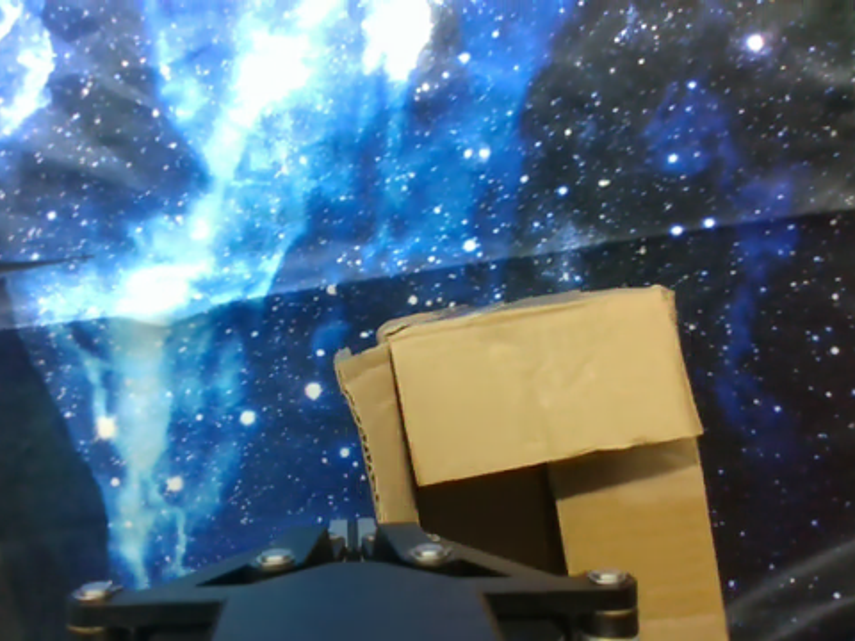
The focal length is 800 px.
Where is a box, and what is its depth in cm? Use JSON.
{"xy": [522, 401], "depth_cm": 30.0}
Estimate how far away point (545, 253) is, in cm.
44.3
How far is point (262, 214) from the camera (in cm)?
43.9
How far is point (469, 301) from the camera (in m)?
0.442
